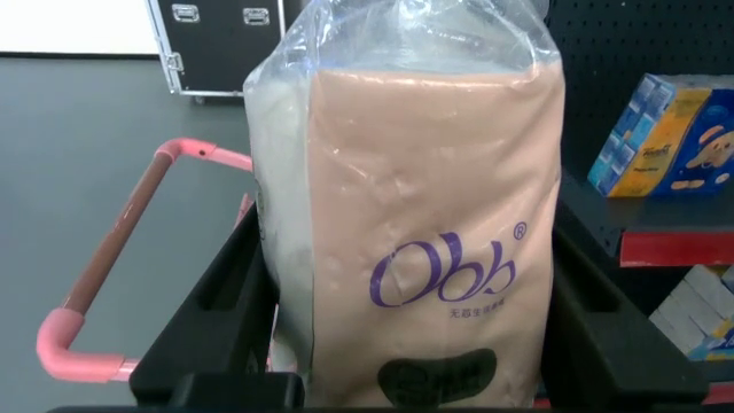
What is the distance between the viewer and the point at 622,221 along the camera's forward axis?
449 millimetres

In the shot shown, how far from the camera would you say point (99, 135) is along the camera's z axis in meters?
2.175

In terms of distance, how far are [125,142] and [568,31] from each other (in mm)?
2304

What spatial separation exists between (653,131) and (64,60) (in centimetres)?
364.3

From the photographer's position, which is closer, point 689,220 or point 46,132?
point 689,220

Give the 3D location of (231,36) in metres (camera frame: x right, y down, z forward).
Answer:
(-0.781, -1.011, 2.174)

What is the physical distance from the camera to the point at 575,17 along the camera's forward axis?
0.578 meters

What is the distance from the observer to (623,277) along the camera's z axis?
3.004 feet

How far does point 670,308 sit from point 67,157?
2605 millimetres

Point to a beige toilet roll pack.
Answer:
[424, 230]

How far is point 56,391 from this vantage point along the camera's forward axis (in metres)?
1.177

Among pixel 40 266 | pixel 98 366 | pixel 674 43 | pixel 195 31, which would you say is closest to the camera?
pixel 98 366

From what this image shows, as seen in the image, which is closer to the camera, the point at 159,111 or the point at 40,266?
the point at 40,266

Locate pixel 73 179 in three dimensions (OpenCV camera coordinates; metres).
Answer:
(-1.479, -0.161, 1.900)

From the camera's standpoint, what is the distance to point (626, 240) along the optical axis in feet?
1.432

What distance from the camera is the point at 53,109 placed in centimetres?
233.5

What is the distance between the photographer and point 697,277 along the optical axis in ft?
2.337

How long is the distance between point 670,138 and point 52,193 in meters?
2.332
